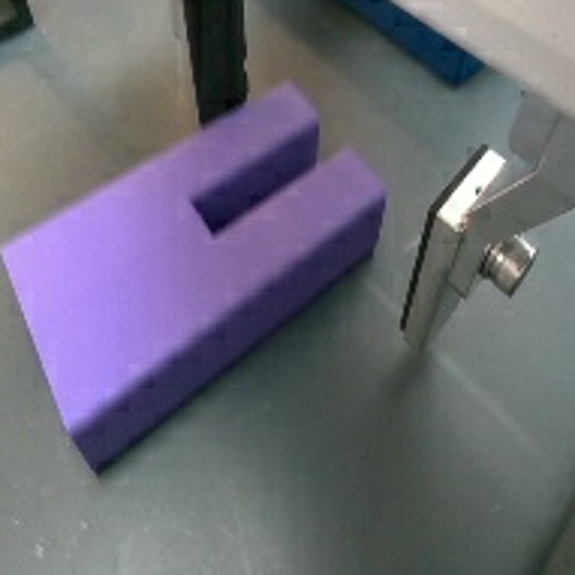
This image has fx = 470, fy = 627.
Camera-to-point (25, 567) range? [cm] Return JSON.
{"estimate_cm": 11}
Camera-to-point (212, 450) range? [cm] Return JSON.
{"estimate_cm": 13}
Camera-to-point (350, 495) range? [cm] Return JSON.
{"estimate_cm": 12}
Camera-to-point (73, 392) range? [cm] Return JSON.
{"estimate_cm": 11}
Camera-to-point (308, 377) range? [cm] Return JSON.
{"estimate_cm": 14}
